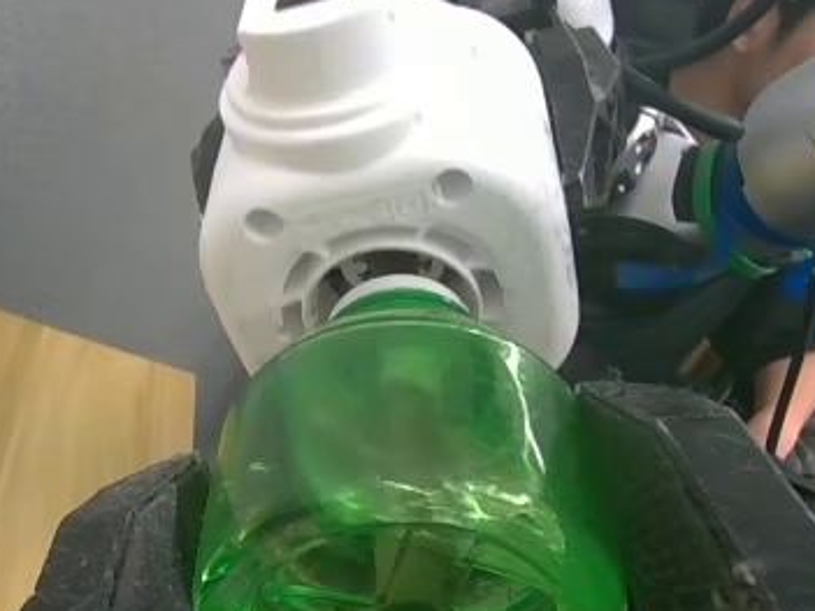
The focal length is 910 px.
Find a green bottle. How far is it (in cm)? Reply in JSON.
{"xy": [409, 579], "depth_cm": 9.2}
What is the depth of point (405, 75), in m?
0.117
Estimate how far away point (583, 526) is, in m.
0.088
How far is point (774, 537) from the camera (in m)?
0.066
